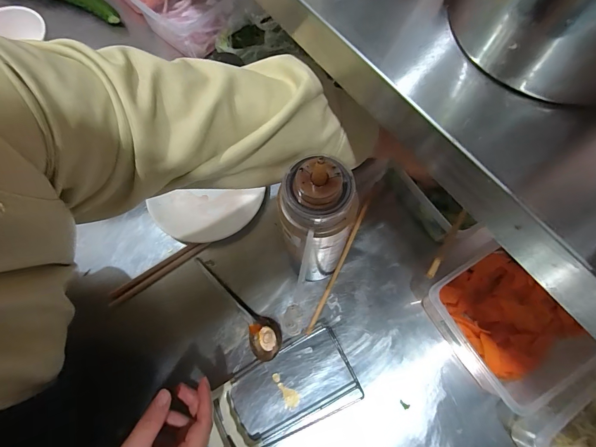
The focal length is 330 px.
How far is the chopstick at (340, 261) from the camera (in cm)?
44.7
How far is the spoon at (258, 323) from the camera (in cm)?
43.3
